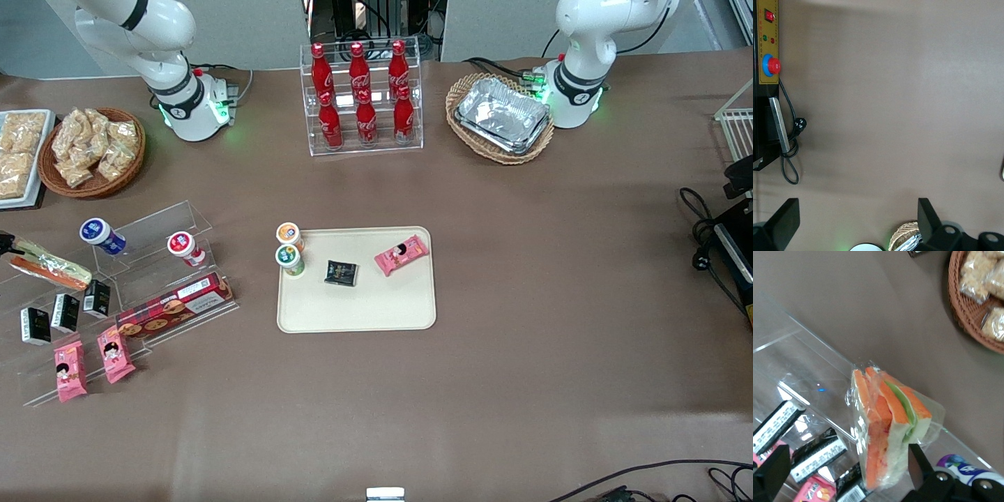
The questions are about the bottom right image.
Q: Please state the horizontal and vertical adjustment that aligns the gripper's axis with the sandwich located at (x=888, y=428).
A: Slide 0.030 meters right and 0.009 meters up.
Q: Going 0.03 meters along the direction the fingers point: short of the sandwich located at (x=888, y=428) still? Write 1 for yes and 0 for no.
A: 0
